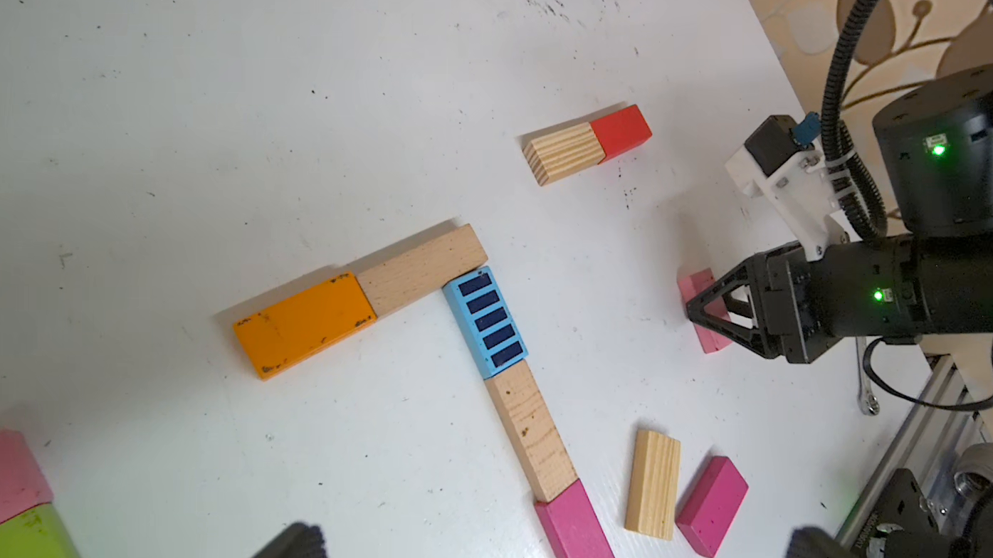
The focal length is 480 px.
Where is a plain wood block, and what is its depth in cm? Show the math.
Pixel: (423, 267)
Opposite edges: (367, 297), (478, 241)
Apparent size = √((478 − 367)² + (297 − 241)²) = 124 px
Actual size ≈ 7.1 cm
Depth = focal length × actual size / apparent size = 480 × 7.1 / 124 = 27.5 cm
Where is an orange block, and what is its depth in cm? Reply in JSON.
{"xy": [302, 324], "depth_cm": 23.2}
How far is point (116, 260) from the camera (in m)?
0.21
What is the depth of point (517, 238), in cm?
32.3
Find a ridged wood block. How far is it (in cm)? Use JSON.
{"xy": [651, 482], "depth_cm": 31.8}
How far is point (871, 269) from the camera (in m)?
0.28
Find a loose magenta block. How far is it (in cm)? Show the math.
Pixel: (712, 504)
Opposite edges: (689, 544), (731, 461)
Apparent size = √((731 − 689)² + (544 − 461)²) = 93 px
Actual size ≈ 6.2 cm
Depth = focal length × actual size / apparent size = 480 × 6.2 / 93 = 32.0 cm
